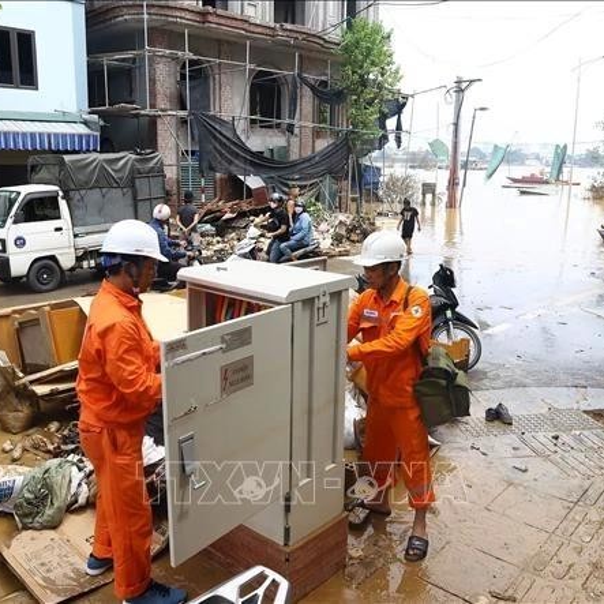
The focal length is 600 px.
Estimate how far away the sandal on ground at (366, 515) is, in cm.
381.0
